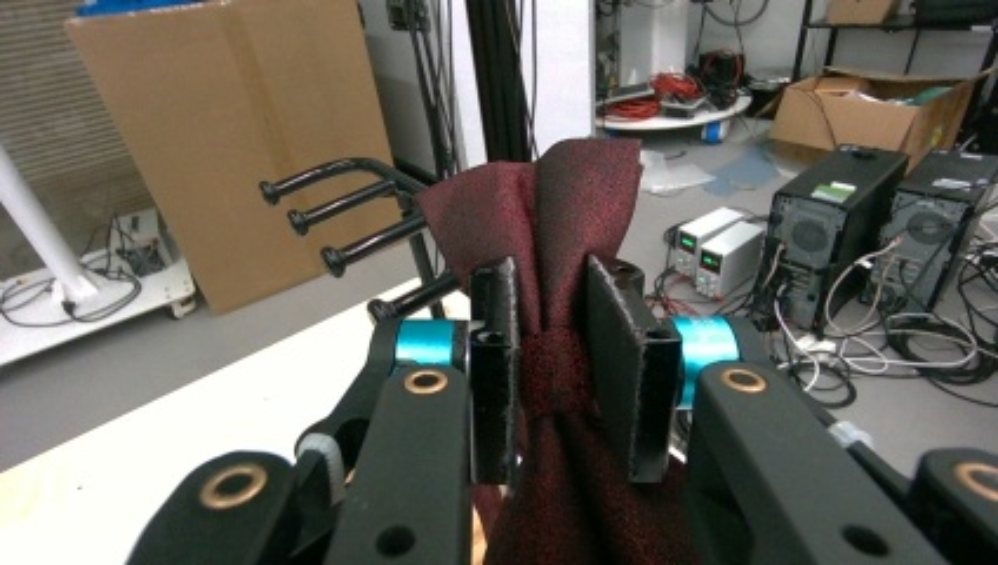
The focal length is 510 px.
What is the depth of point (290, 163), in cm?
167.8
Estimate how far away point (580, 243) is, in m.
0.118
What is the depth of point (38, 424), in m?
1.392
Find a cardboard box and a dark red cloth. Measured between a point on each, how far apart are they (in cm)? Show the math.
Cardboard box: pixel (222, 130), depth ~ 151.9 cm
Dark red cloth: pixel (566, 213), depth ~ 12.2 cm
Gap in the image plane ~ 94.7 cm
Depth gap = 151.9 - 12.2 = 139.7 cm
Distance = sqrt(gap in the image plane**2 + depth gap**2) = sqrt(94.7**2 + 139.7**2) = 168.8 cm
